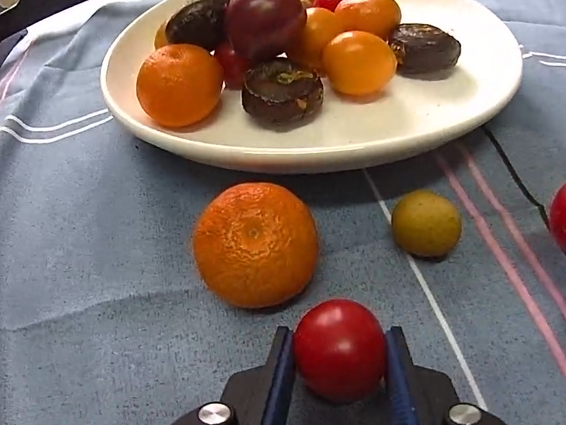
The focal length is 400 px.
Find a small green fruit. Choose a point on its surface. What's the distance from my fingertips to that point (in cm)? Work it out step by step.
Where the fingertips would meet: pixel (337, 345), depth ≈ 13.1 cm
Small green fruit: pixel (426, 224), depth ≈ 14.3 cm
Forward = object depth − fingertip depth = 14.3 − 13.1 = 1.2 cm
Right of the fingertips ≈ 3.3 cm
Down from the fingertips ≈ -4.1 cm
Total distance = √(forward² + right² + down²) = √(1.2² + 3.3² + (-4.1)²) = 5.4 cm
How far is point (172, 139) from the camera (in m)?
0.145
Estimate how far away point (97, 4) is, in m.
0.334
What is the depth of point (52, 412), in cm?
11.0
